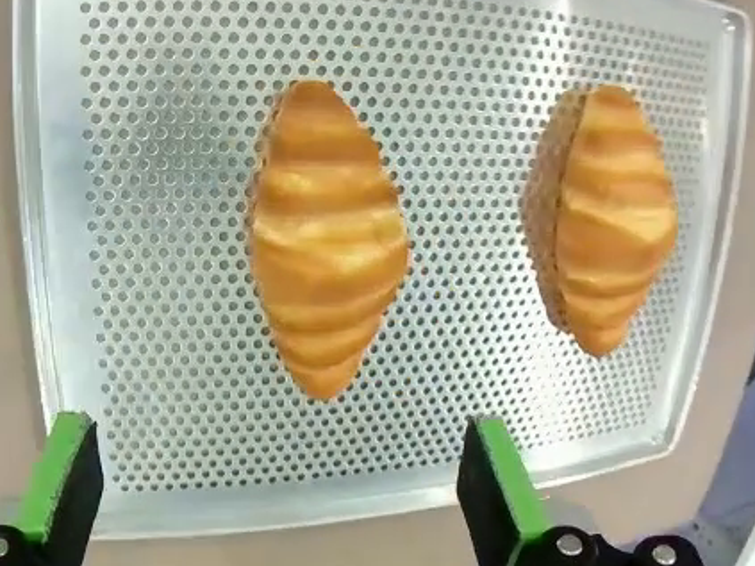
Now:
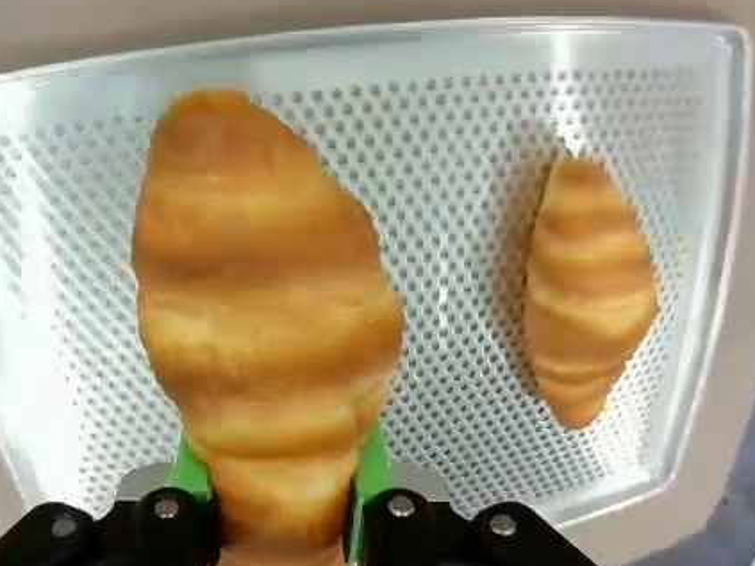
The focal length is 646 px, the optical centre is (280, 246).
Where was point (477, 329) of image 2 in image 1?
[513, 244]
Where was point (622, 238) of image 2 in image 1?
[649, 158]
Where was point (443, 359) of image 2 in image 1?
[481, 271]
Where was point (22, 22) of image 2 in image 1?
out of view
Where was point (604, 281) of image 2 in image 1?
[636, 191]
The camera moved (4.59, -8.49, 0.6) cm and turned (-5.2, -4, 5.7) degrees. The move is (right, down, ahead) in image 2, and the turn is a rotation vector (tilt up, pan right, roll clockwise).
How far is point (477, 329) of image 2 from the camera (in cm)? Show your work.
Same point in image 1: (513, 244)
Lens distortion: too large to triangulate
Depth by eye ≈ 31.1 cm
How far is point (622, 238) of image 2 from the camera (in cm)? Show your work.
Same point in image 1: (649, 158)
Lens distortion: too large to triangulate
Depth by eye ≈ 25.9 cm
